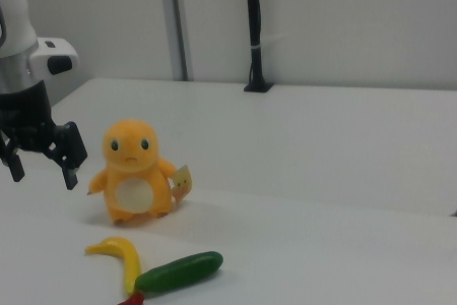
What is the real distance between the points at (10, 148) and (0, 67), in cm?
14.9
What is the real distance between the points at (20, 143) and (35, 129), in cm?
4.2
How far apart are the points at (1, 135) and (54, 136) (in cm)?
9.5
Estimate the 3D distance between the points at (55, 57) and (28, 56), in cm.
3.5
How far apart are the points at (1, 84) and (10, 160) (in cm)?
16.0
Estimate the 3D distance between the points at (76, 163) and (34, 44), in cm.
16.9
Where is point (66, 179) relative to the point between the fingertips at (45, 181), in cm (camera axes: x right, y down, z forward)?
3.8, -0.1, -3.6
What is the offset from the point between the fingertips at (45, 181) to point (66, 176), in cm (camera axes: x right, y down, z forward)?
3.9, -0.5, -4.0
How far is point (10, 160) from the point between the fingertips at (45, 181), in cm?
5.9
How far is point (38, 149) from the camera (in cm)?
86.8
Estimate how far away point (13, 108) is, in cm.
80.1
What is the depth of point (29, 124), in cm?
82.0
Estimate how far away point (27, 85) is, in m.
0.785
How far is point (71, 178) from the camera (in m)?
0.886
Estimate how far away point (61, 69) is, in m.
0.803
